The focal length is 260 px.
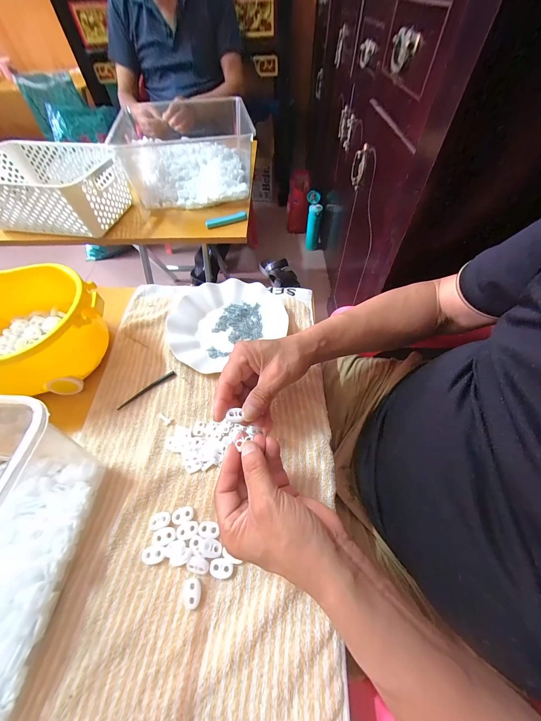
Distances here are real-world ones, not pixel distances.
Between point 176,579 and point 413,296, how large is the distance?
436mm

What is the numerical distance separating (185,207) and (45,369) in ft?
1.683

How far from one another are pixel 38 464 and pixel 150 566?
168 millimetres

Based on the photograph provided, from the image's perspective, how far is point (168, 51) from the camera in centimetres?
92.5

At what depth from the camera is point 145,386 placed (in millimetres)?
364

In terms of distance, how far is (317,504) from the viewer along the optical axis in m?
0.242

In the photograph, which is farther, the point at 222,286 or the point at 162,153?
the point at 162,153

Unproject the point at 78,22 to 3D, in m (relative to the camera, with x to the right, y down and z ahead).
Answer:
(-0.750, -1.317, 1.005)

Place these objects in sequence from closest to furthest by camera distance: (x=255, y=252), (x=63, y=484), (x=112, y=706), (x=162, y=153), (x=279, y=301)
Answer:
1. (x=112, y=706)
2. (x=63, y=484)
3. (x=279, y=301)
4. (x=162, y=153)
5. (x=255, y=252)

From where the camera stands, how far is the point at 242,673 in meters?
0.216

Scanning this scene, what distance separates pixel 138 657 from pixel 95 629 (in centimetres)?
4.7

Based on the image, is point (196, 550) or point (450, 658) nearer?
point (450, 658)

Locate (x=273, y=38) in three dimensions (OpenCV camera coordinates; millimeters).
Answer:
(12, -1378, 1105)

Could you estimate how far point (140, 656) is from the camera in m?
0.224

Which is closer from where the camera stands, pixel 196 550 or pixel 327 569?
pixel 327 569

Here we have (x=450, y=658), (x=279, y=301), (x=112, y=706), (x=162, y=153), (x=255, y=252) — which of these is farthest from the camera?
(x=255, y=252)

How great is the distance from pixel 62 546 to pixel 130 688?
128 mm

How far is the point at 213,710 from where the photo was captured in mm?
207

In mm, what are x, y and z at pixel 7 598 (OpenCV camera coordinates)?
(-226, 205, 221)

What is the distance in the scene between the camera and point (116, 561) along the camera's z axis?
0.261 meters

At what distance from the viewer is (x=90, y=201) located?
20.72 inches

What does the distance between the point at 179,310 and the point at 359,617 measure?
16.31 inches

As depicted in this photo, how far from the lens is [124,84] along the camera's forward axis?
0.995 metres
